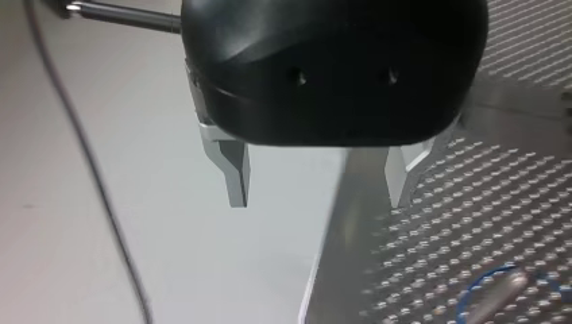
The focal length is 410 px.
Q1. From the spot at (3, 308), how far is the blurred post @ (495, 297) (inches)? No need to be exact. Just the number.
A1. 15

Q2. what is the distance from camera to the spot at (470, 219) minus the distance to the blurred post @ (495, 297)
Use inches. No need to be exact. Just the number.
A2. 7

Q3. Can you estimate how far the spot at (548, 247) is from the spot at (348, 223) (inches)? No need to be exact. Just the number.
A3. 8

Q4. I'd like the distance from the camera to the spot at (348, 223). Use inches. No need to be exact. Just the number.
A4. 16

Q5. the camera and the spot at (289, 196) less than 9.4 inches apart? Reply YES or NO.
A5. NO

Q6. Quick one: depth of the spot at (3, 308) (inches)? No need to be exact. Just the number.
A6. 14

